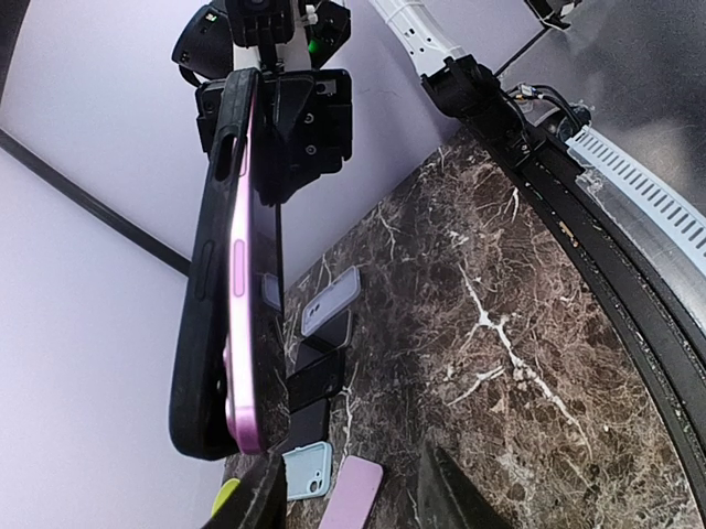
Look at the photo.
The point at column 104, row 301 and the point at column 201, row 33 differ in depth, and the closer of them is the point at column 201, row 33.
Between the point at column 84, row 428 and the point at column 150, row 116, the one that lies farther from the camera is the point at column 150, row 116.
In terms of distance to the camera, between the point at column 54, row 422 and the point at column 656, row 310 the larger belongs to the point at column 54, row 422.
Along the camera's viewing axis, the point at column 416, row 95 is 26.7 inches out.
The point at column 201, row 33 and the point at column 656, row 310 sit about 16.5 inches from each other.
